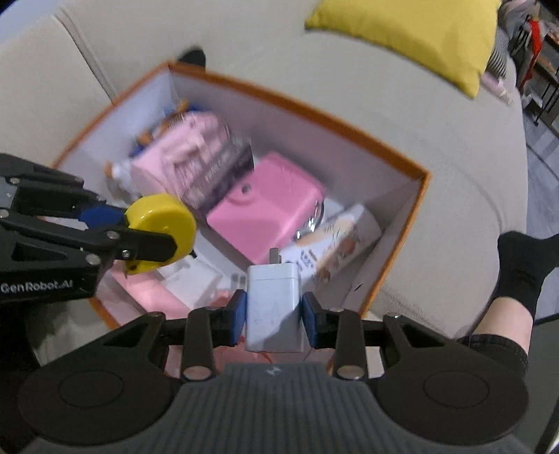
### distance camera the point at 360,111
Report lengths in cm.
34.5cm

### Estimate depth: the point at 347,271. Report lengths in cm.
23.6cm

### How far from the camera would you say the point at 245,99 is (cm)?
20.7cm

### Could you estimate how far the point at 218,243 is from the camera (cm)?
25.6cm

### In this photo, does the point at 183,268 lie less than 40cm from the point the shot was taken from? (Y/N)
Y

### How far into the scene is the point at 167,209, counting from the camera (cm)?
14.1cm

